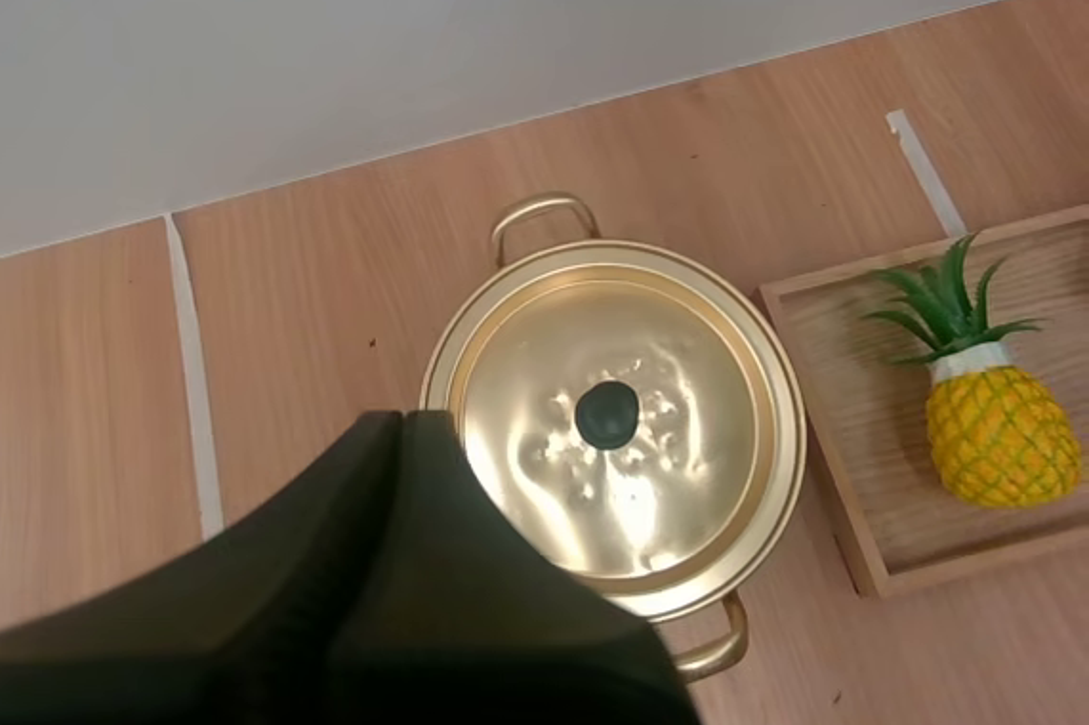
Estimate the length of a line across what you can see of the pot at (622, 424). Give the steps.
True size ~ 17.0 cm
Edges: (483, 285), (775, 541)
Size in the image = sqrt((775 - 483)**2 + (541 - 285)**2) = 388 px
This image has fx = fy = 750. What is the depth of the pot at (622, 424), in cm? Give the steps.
Depth = focal length * true size / size in the image = 750 * 17.0 / 388 = 32.9 cm
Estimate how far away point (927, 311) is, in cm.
35.6
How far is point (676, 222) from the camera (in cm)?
44.4
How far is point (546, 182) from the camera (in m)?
0.460
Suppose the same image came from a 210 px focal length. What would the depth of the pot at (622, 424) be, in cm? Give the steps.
Depth = focal length * true size / size in the image = 210 * 17.0 / 388 = 9.2 cm
